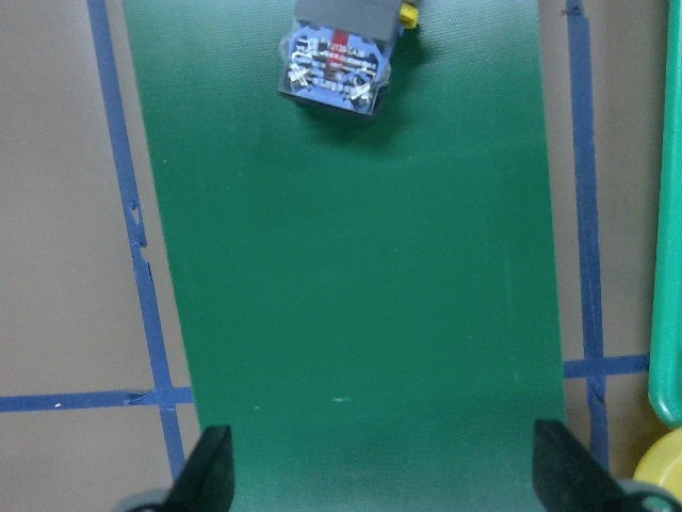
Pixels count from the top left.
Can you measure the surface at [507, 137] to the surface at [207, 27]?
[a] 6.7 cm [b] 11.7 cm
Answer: b
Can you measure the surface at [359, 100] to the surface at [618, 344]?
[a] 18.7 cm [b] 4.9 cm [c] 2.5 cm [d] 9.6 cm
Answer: a
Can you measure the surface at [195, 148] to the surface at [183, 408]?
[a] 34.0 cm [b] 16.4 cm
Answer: b
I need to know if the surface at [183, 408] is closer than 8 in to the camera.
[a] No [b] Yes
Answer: a
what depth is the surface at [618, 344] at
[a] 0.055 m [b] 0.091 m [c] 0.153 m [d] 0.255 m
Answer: d
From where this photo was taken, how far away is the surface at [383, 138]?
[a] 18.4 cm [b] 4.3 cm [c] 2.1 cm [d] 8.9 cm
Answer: a
